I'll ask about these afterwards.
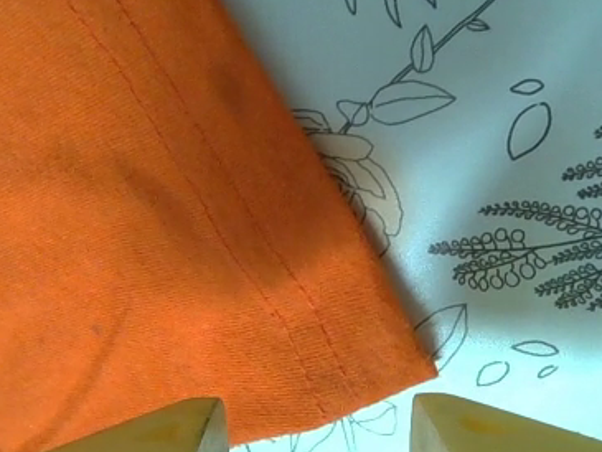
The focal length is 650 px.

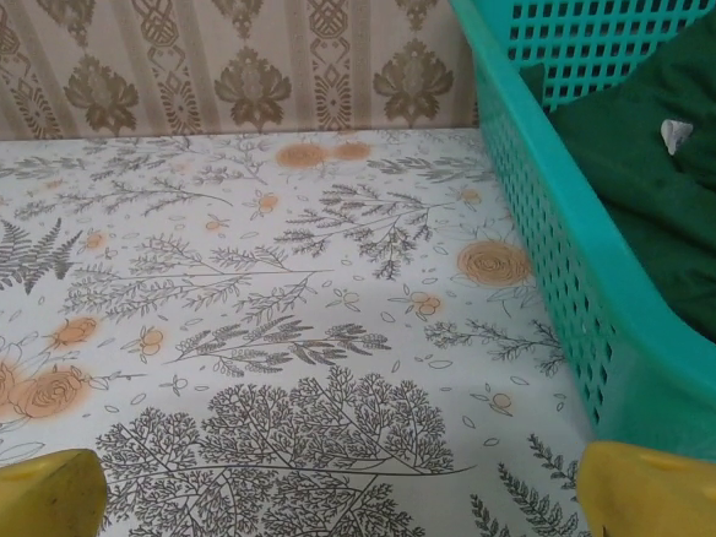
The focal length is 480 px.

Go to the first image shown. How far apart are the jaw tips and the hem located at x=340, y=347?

2.0cm

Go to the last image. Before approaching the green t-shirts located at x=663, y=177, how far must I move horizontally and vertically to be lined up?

17.0cm to the right, 1.9cm up

